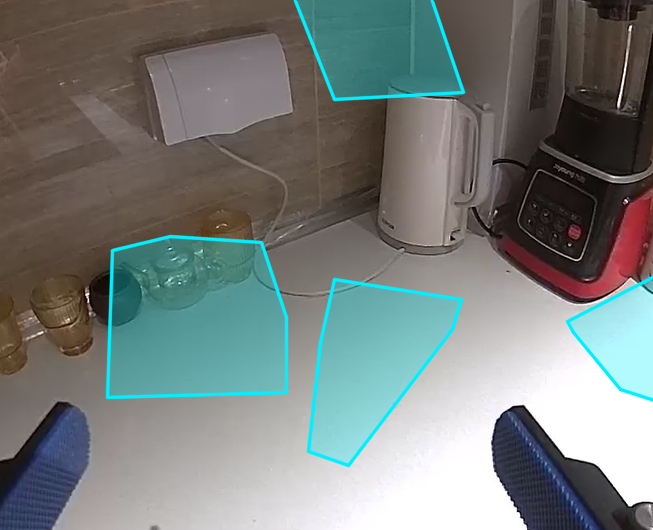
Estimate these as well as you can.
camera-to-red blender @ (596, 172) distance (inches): 23.7
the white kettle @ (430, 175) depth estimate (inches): 27.9
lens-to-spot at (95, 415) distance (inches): 20.0
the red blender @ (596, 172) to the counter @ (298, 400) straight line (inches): 19.2
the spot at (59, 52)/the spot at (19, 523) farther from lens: spot at (59, 52)
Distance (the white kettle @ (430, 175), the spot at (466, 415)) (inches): 13.8
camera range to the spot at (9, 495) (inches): 2.7
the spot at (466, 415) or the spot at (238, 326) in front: spot at (466, 415)
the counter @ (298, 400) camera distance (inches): 21.2
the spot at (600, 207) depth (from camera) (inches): 23.8
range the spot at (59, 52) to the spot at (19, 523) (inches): 22.3
